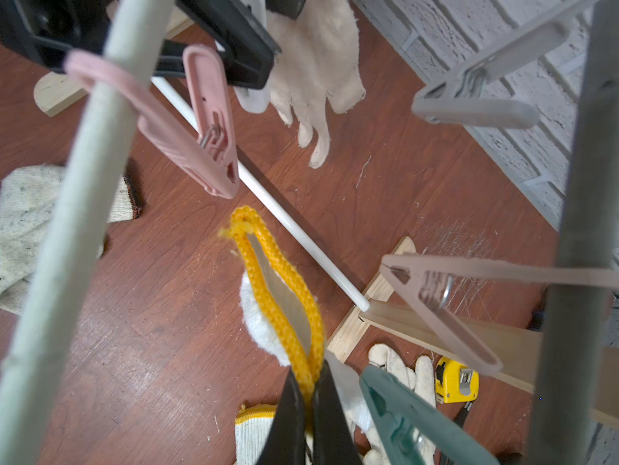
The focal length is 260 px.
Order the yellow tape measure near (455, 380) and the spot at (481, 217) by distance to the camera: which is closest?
yellow tape measure near (455, 380)
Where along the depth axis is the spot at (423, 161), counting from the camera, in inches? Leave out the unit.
15.8
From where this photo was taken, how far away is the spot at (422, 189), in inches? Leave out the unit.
15.6
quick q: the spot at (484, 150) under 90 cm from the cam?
Yep.
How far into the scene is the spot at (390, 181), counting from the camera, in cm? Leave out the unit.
38.2
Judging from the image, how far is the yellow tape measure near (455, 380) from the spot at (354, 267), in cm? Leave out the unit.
19.4
